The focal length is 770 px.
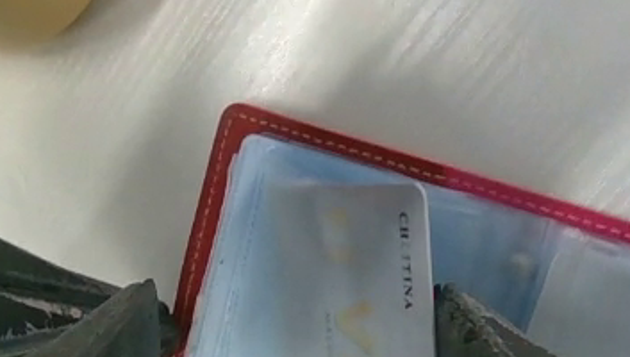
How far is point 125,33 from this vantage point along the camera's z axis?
20.9cm

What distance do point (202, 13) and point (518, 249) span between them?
0.099m

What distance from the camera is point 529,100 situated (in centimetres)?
16.9

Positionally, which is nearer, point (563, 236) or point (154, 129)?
point (563, 236)

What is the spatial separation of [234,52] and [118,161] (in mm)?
45

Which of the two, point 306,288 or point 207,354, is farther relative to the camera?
point 207,354

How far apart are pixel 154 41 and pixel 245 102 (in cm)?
3.2

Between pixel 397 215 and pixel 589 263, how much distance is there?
0.047 meters

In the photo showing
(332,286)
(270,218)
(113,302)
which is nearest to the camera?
(113,302)

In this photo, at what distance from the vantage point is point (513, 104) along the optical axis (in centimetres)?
17.1

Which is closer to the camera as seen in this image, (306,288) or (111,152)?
(306,288)

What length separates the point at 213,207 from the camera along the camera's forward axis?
0.198m

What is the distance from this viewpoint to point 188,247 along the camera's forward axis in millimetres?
201

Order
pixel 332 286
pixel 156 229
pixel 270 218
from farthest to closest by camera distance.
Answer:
pixel 156 229 → pixel 270 218 → pixel 332 286

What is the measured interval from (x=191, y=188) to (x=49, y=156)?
48 millimetres

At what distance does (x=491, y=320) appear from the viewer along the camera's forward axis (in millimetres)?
120

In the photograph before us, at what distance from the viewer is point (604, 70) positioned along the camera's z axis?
164mm

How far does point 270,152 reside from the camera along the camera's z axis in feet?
0.625

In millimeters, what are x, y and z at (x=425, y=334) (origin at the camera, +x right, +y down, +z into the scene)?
(20, 28, 139)

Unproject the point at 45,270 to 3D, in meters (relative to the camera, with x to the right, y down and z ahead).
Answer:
(-0.058, 0.020, 0.165)

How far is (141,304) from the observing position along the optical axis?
0.131 m

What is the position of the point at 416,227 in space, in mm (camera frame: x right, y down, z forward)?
(18, 9, 138)
